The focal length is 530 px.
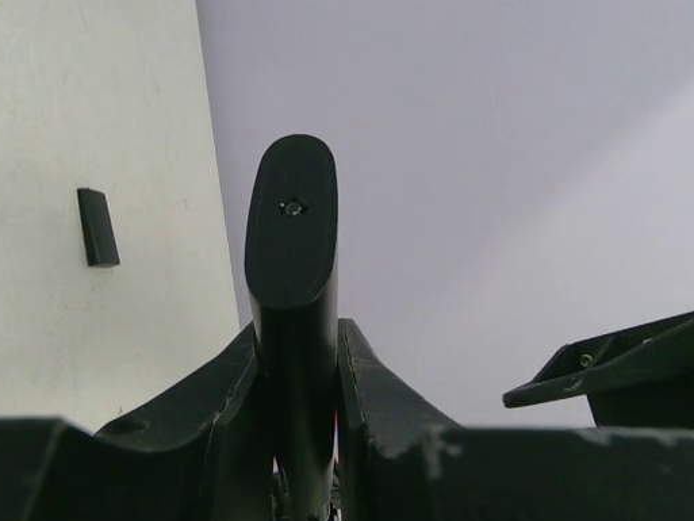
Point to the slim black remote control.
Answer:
[291,259]

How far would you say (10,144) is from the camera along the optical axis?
0.330 meters

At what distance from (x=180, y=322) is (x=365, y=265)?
0.360 meters

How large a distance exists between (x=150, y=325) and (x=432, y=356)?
0.489 meters

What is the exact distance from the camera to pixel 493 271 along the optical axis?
86.8 cm

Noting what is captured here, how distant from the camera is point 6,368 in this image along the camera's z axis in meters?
0.295

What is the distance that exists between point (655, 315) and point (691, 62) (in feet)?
1.384

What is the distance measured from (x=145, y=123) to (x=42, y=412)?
0.349 metres

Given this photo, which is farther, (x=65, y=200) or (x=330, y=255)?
(x=65, y=200)

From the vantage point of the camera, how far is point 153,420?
0.075 meters

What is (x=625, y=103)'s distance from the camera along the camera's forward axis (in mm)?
888

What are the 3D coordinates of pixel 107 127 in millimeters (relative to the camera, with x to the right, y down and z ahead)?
(-219, -121, 476)

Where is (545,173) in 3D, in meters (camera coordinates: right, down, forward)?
(0.324, -0.141, 0.879)

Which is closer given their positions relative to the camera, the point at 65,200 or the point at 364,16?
the point at 65,200

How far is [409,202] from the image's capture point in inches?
34.54

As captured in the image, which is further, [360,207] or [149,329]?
[360,207]

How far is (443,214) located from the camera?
0.875m

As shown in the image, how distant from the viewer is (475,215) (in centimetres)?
87.5
